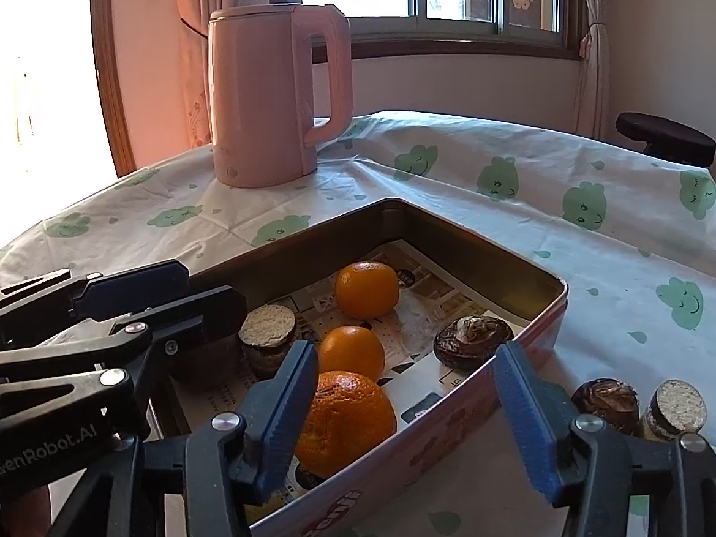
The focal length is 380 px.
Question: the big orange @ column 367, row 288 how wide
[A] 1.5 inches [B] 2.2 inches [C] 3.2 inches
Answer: A

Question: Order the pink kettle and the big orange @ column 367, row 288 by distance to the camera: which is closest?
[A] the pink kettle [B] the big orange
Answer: B

